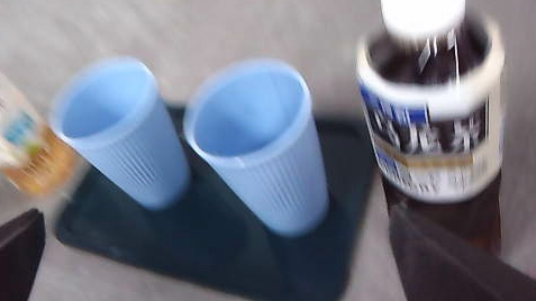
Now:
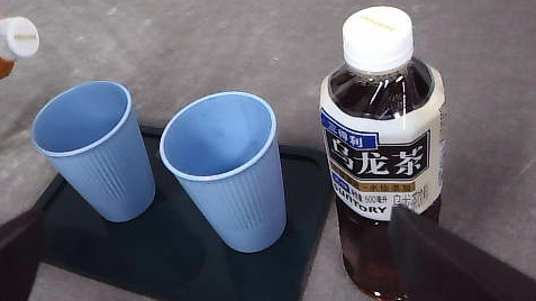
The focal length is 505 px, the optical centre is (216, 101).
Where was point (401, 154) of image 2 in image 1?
[456, 126]
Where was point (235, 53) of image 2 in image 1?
[263, 17]
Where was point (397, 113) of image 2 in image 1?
[449, 80]
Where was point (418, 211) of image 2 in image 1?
[476, 187]
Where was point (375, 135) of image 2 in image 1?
[425, 107]
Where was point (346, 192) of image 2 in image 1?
[393, 170]
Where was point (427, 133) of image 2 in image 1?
[486, 100]
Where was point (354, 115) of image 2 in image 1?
[398, 84]
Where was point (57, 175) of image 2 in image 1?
[87, 163]
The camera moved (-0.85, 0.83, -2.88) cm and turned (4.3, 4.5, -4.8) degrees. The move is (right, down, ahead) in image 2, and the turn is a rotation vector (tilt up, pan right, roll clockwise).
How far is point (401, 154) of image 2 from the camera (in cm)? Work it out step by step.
Match in image 1: (456, 126)
Lens distortion: small
With the camera's turn undone = (456, 126) rotated by (-4.3, -4.5, 4.8) degrees = (406, 181)
Parallax in y = 181 - 154 = 27 px
Pixels from centre = 181 - 101 = 80 px
Depth = (focal length × move down - pixels from centre × move ahead) / parallax = (505 × 0.83 - 80 × (-2.88)) / 27 = (419.15 - (-230.4)) / 27 = 649.55 / 27 = 24.1 cm
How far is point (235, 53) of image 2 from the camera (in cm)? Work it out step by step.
Match in image 1: (263, 17)
Lens distortion: small
With the camera's turn undone = (263, 17) rotated by (-4.3, -4.5, 4.8) degrees = (228, 58)
Parallax in x = 228 - 235 = -7 px, too small to triangulate
Estimated depth ≈ 57.2 cm
